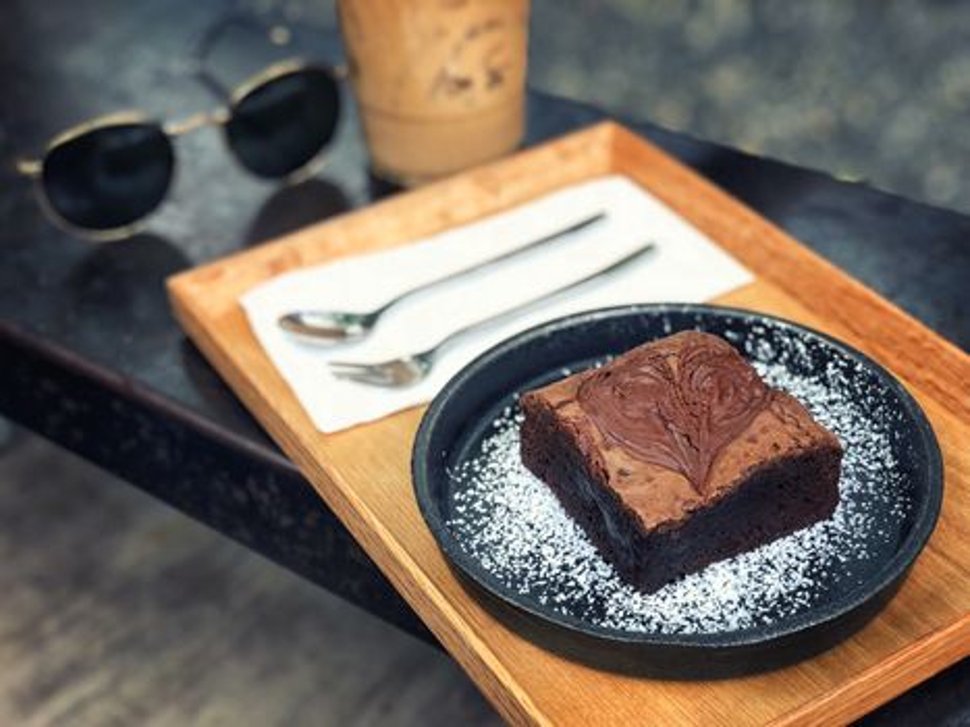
Planning a pinch grasp on the chocolate brownie: how wide is it in m? Roughly is fine. Just the number.
Answer: 0.08
what is distance of the sunglasses to the camera
I need it in m. Roughly is fine. Just the number.
Answer: 0.81
Check the length of the sunglasses. I need it in m. Roughly is fine. Just the number.
Answer: 0.12
Which object, the metal spoon located at 366,320 or the chocolate frosting swirl, has more distance to the camera?
Answer: metal spoon
0.03m of clearance, enough for the chocolate frosting swirl?
Answer: no
gripper aperture needed for the dark sunglasses lens located at 109,175 in m? Roughly is fine. Just the number.
Answer: 0.05
